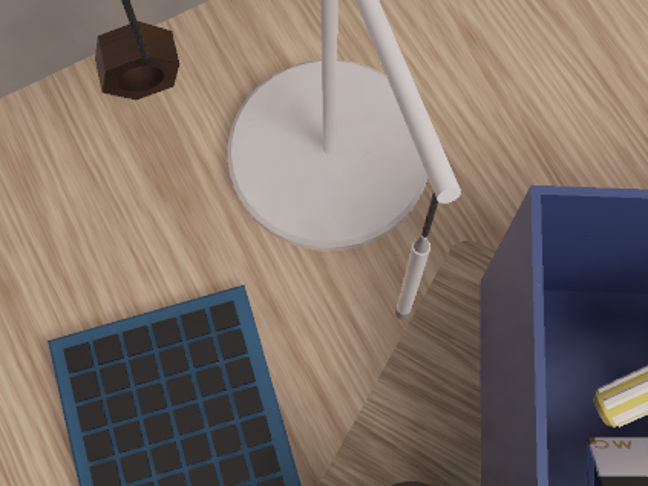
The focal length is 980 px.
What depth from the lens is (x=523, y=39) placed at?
70.0cm

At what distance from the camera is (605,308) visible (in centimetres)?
63.3

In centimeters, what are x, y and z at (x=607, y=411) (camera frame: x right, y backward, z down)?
(14.0, -48.4, 8.3)

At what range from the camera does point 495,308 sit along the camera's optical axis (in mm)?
574

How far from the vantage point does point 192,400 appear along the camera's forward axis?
605mm

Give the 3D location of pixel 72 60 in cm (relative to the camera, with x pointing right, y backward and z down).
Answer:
(-17.8, -69.1, -12.9)

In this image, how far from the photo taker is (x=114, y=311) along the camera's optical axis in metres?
0.638

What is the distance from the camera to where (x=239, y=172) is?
2.144 feet

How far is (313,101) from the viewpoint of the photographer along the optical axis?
67.0cm

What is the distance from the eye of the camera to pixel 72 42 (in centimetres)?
67.3
